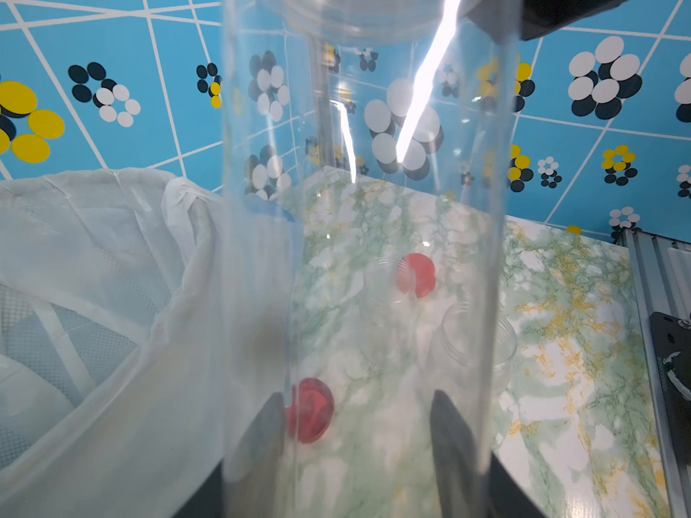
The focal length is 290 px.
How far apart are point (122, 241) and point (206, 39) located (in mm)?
402

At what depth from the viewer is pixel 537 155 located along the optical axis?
0.57 m

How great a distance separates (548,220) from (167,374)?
744mm

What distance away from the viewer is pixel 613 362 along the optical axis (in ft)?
1.26

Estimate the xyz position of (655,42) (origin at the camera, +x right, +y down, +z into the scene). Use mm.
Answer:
(463, -303, 401)

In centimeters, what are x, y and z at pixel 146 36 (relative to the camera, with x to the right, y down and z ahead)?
(-28.8, -30.4, 41.1)

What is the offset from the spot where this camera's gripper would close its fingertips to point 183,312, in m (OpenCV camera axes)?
(-0.072, -0.024, 0.029)

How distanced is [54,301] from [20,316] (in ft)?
0.07

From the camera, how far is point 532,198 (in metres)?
0.62

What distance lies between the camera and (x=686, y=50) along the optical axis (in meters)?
0.39

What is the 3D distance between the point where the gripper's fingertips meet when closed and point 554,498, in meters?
0.33

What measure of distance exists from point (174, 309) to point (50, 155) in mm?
444

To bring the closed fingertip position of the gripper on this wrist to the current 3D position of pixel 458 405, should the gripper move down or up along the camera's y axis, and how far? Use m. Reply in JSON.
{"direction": "down", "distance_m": 0.119}

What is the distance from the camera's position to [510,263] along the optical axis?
0.52 m

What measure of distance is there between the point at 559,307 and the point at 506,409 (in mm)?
196

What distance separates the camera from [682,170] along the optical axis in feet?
1.56

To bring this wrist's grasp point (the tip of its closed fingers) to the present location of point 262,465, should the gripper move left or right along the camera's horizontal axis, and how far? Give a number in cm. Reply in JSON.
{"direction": "left", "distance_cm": 2.5}

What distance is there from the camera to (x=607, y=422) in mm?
336

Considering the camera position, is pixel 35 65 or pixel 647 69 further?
pixel 647 69

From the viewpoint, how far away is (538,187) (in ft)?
1.97

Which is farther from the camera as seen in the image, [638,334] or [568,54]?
[568,54]

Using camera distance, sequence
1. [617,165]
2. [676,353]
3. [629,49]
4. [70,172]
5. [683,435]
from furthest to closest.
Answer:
1. [617,165]
2. [629,49]
3. [676,353]
4. [683,435]
5. [70,172]

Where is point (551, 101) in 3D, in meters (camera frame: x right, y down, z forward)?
(0.380, -0.273, 0.510)

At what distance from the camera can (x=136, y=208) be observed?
0.23m

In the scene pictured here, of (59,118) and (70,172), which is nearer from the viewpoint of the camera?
(70,172)

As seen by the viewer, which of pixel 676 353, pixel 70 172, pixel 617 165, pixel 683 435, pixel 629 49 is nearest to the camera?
pixel 70 172

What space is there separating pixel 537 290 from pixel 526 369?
14.9 cm
